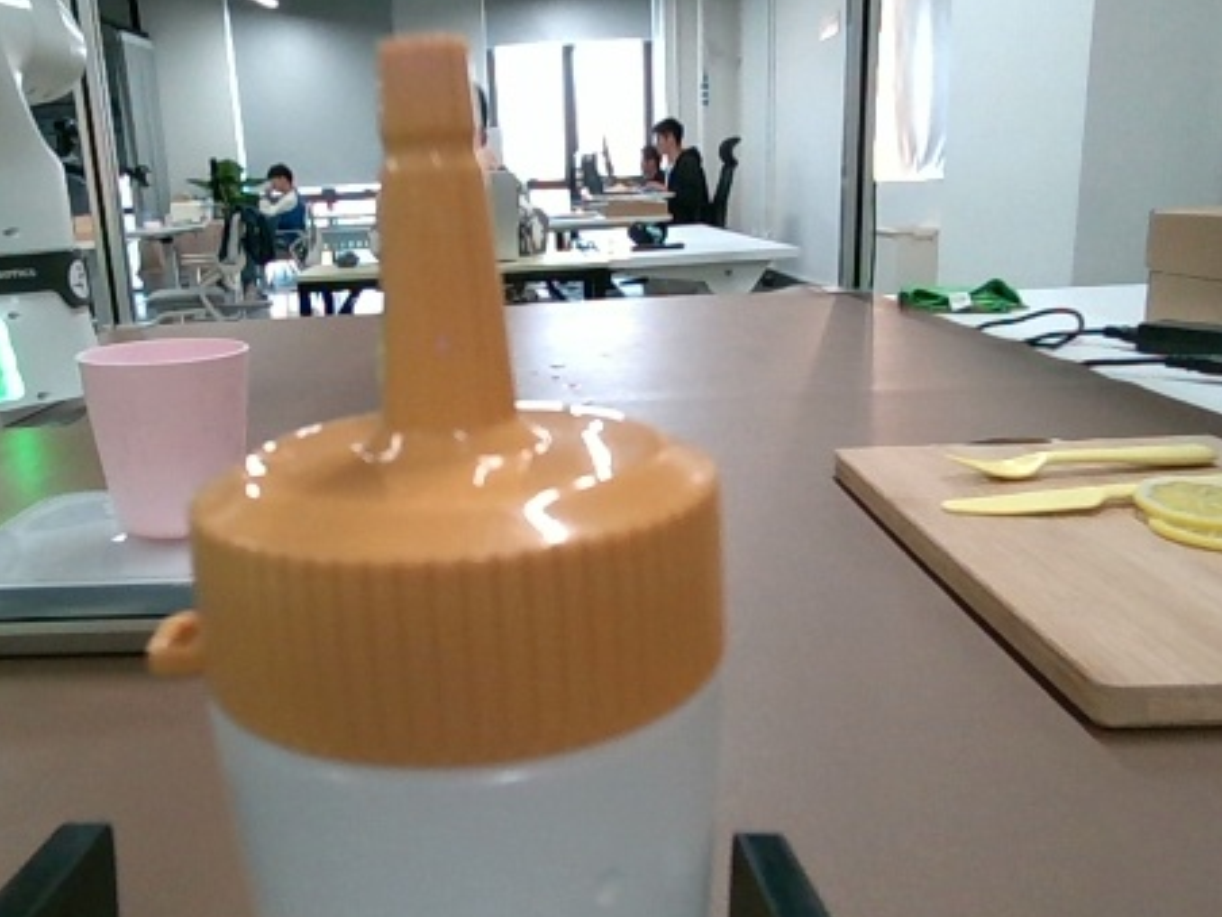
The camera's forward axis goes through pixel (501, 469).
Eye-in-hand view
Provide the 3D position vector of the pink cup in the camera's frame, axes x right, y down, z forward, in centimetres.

(-14.5, -3.1, 45.0)

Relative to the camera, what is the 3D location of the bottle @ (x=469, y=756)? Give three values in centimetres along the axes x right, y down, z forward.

(-0.3, 2.3, 8.5)

